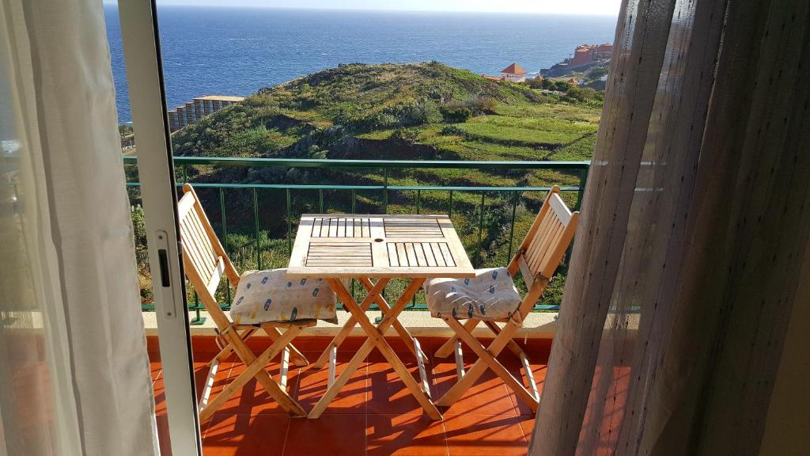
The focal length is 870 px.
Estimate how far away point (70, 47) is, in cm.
193.0
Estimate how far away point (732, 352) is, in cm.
209.6
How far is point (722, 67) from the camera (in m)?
1.971
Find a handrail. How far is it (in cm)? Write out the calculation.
Pixel: (382, 161)
Endpoints: (126, 158), (589, 165)
Apparent size = √((589 - 126)² + (165 - 158)²) = 463 px
Physical size ≈ 196.1 cm
Depth = focal length · physical size / apparent size = 870 · 196.1 / 463 = 368.5 cm
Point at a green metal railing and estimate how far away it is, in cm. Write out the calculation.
Pixel: (366, 188)
Endpoints: (130, 185), (583, 188)
Apparent size = √((583 - 130)² + (188 - 185)²) = 453 px
Physical size ≈ 194.8 cm
Depth = focal length · physical size / apparent size = 870 · 194.8 / 453 = 374.1 cm
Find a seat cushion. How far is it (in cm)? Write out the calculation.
Pixel: (281, 298)
Endpoints: (233, 297), (336, 300)
Apparent size = √((336 - 233)² + (300 - 297)²) = 103 px
Physical size ≈ 39.6 cm
Depth = focal length · physical size / apparent size = 870 · 39.6 / 103 = 334.5 cm
